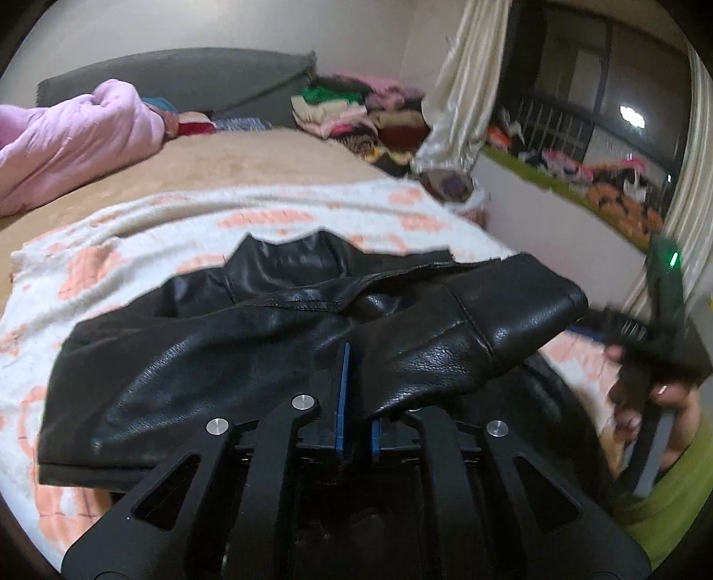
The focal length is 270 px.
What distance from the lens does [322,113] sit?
1418 mm

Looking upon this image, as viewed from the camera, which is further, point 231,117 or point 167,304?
point 231,117

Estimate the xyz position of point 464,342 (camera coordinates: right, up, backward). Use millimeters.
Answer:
(36, -20, -85)

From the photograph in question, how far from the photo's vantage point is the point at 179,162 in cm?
70.6

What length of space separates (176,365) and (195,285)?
0.141 meters

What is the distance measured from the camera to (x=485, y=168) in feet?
5.600

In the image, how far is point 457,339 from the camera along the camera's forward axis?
0.285 feet

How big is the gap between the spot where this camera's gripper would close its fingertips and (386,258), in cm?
27.7

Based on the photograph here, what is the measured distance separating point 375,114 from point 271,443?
184.3cm

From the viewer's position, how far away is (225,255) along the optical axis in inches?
13.78

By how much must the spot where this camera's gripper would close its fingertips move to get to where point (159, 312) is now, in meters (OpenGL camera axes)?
(-0.184, 0.007, -0.078)

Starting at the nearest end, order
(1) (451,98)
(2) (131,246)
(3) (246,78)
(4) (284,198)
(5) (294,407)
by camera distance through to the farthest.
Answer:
(5) (294,407) < (2) (131,246) < (4) (284,198) < (3) (246,78) < (1) (451,98)

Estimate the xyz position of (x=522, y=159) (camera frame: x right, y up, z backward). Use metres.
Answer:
(1.165, 0.868, -1.525)

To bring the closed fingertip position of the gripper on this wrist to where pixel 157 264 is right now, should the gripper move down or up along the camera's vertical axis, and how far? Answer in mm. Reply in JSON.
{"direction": "up", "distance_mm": 59}

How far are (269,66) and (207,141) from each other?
36.82 inches

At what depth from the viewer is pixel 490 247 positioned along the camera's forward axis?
0.575 m

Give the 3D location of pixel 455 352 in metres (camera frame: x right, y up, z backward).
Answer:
(0.033, -0.023, -0.084)

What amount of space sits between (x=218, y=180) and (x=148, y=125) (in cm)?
55.1

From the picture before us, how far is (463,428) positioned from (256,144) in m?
1.256

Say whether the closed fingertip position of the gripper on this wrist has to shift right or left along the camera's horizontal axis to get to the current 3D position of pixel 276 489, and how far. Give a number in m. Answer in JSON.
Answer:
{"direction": "left", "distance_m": 0.017}

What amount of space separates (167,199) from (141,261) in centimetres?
18.3

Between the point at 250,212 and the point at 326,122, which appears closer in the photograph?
the point at 250,212

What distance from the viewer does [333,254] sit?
36.1 centimetres

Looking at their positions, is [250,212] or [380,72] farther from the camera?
[380,72]

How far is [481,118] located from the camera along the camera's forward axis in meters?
1.524

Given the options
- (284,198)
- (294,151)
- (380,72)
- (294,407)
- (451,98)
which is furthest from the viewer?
(380,72)

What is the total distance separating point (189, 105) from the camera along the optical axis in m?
1.250
